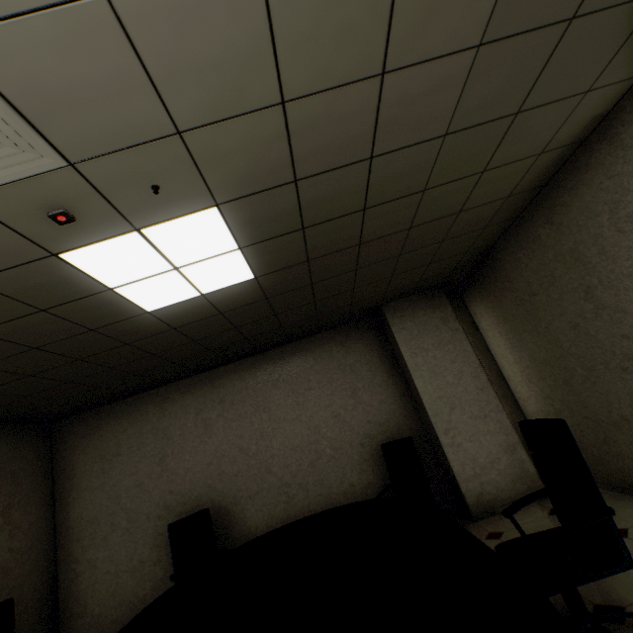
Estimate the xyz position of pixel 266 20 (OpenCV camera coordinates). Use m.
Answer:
(-0.19, -1.10, 1.18)

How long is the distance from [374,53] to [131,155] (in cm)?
120

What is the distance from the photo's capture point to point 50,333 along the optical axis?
8.64 feet

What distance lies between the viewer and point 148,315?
2865 millimetres

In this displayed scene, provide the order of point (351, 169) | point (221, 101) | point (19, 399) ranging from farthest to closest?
point (19, 399) → point (351, 169) → point (221, 101)

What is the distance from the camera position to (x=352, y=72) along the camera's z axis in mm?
1460

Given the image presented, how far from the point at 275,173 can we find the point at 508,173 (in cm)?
205

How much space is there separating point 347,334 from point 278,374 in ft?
4.17

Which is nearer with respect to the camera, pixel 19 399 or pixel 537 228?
pixel 537 228

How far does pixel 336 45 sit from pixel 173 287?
1989mm

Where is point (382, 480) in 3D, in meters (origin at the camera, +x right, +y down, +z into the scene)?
(0.92, 2.28, 4.42)

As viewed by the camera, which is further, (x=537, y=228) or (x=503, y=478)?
(x=503, y=478)

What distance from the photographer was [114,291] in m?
2.38

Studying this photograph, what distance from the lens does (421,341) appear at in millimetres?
4621

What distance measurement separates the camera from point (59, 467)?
471 cm

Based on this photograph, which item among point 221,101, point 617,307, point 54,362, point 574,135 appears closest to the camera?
point 221,101

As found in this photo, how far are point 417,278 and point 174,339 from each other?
3143 mm

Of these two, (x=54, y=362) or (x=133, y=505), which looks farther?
(x=133, y=505)

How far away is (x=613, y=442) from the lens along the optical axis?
324cm

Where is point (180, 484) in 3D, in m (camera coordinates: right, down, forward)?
(-1.95, 2.41, 4.54)

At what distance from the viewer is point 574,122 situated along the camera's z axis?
90.8 inches

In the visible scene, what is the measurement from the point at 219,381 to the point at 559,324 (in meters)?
4.55

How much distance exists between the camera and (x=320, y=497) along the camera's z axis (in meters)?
4.39
